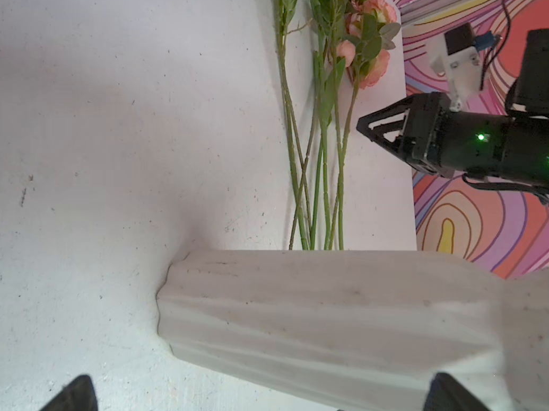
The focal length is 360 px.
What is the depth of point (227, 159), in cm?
33.7
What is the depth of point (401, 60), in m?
0.797
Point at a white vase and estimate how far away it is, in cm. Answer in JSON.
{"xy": [341, 328], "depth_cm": 17.2}
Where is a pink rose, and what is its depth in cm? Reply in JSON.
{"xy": [381, 63], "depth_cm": 53.9}
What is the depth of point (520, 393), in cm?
13.2
